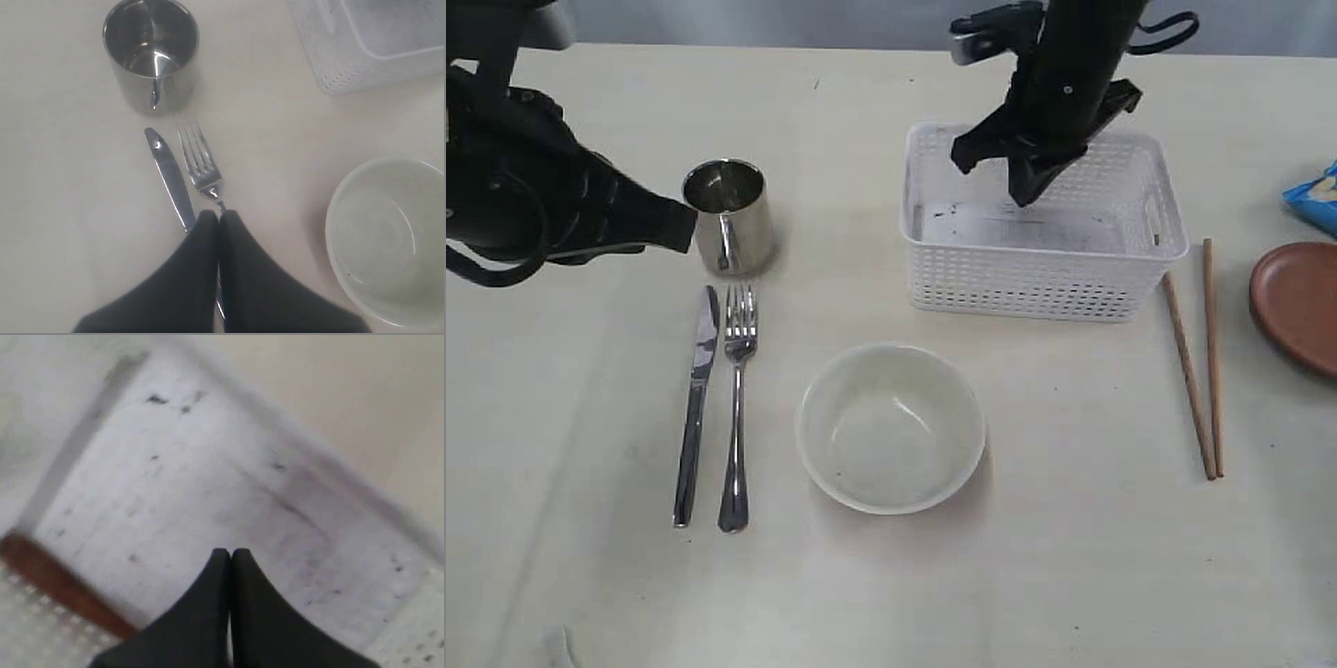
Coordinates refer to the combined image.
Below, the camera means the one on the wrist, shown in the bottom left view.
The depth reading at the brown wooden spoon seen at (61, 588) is 0.18 m.
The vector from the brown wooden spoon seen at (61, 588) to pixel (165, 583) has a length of 0.05 m.
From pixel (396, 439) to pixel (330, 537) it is 0.06 m.
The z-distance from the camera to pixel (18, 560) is 0.18 m.
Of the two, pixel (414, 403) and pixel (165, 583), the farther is pixel (165, 583).
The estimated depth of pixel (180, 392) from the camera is 0.16 m.
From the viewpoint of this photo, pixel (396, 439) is 0.16 m away.
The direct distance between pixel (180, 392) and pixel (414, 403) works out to 0.11 m.
